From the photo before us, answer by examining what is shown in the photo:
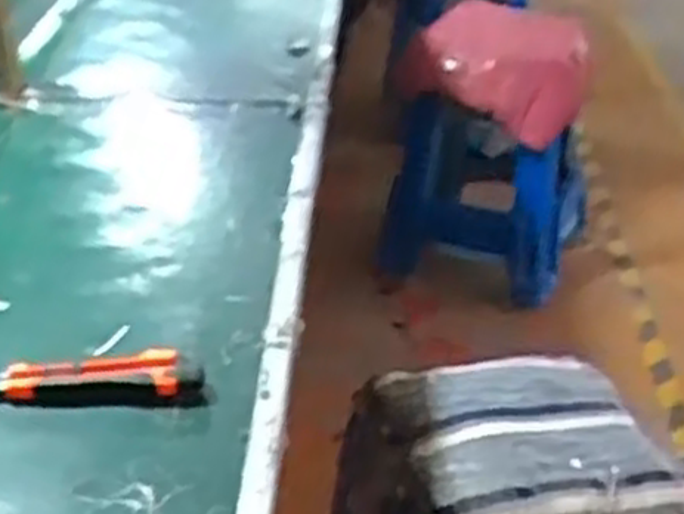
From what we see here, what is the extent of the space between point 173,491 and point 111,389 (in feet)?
0.38

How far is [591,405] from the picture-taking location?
110.5 cm

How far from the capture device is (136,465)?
705 millimetres

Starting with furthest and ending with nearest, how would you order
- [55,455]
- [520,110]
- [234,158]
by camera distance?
[520,110] → [234,158] → [55,455]

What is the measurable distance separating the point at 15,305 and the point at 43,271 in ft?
0.21

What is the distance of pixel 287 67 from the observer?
1.38 meters

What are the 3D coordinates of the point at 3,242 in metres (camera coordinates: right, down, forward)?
(-0.313, -0.013, 0.989)

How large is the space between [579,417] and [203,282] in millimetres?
413

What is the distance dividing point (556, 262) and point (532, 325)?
15.8cm

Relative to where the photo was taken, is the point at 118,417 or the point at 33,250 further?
the point at 33,250

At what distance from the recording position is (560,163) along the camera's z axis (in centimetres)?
233.9

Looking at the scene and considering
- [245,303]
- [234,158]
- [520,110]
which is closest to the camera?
[245,303]

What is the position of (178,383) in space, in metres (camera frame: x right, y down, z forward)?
(-0.118, 0.091, 0.769)

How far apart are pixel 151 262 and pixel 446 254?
135.9cm

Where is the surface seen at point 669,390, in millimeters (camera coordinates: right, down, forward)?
(620, 253, 2068)

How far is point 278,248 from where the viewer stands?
0.99 meters

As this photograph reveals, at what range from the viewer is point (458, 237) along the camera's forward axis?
2.25 meters

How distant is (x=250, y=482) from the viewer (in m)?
0.69

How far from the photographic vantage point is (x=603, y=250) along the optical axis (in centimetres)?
247.0

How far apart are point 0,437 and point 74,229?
31.6 centimetres

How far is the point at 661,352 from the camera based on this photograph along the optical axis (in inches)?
85.33

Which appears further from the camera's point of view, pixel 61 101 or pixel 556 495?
pixel 61 101

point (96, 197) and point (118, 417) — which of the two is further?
point (96, 197)
